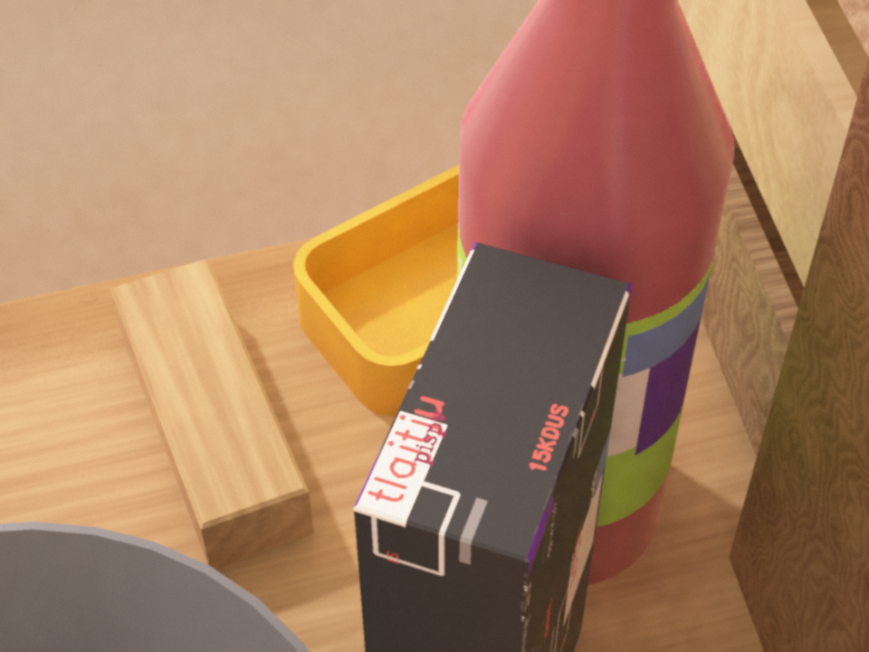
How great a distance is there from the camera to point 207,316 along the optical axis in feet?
1.992

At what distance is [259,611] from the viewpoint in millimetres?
515

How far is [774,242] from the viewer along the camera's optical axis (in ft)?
2.106

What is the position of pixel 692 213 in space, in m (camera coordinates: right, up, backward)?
(0.069, 0.030, -0.429)

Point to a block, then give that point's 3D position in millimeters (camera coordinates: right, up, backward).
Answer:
(212, 415), at (-80, -32, -579)

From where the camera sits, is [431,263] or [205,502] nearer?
[205,502]

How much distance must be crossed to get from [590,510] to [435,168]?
46.6cm

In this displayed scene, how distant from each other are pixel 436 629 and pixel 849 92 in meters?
0.199

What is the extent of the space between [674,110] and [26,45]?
443 mm

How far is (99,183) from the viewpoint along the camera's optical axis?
849mm

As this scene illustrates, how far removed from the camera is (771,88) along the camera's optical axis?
51.3 cm

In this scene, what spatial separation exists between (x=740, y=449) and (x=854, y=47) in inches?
6.02

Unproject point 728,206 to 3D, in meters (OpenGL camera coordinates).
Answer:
(0.105, 0.042, -0.575)

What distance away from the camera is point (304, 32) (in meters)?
0.808

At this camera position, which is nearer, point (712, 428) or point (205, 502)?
point (205, 502)

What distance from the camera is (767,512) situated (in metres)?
0.526

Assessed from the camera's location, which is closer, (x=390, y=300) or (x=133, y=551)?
(x=133, y=551)

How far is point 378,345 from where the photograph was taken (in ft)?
2.080
